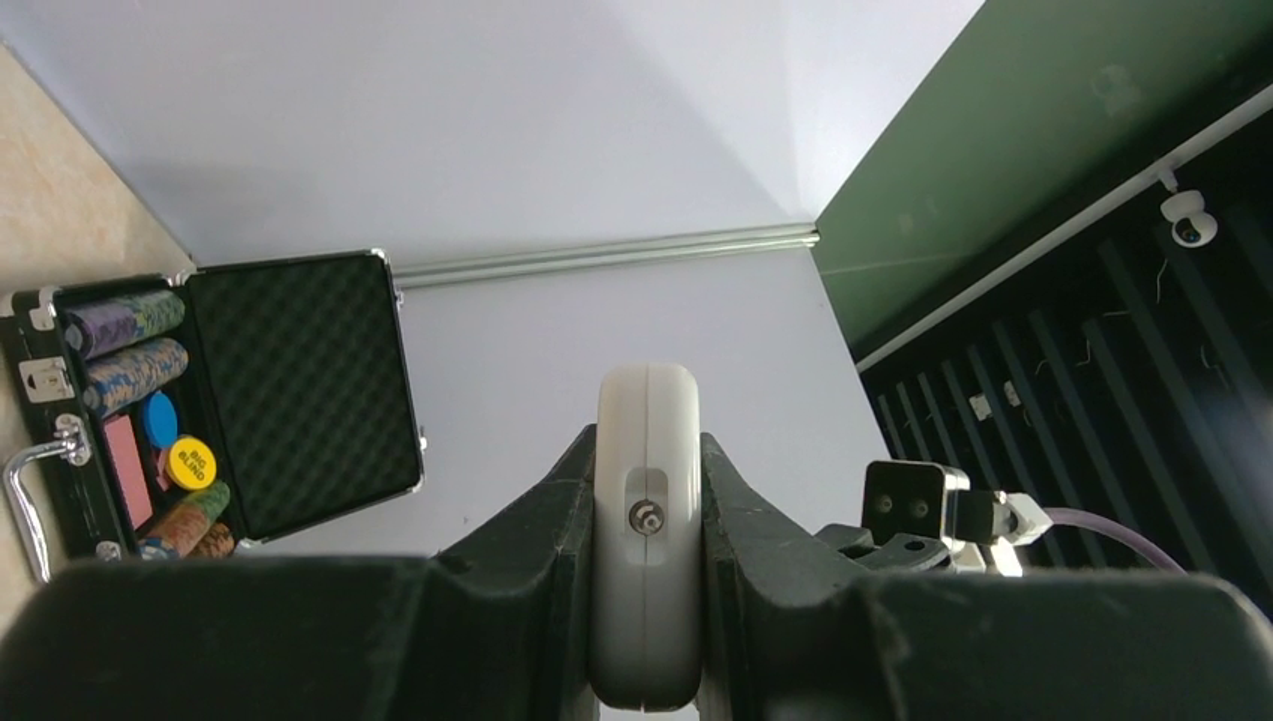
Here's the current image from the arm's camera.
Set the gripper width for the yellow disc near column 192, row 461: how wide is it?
about 0.049 metres
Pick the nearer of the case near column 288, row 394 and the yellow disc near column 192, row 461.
the yellow disc
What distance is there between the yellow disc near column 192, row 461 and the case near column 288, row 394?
about 0.122 metres
